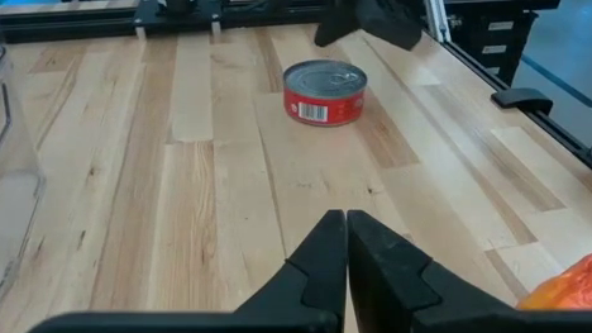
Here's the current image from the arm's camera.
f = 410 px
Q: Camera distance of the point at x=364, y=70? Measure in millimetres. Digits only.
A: 501
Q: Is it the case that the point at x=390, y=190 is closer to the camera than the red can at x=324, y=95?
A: yes
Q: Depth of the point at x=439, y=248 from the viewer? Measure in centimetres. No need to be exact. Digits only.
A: 28
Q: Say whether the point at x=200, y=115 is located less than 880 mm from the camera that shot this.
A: yes
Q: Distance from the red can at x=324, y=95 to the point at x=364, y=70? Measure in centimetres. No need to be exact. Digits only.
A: 14
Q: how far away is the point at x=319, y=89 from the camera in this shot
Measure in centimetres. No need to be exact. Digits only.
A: 39
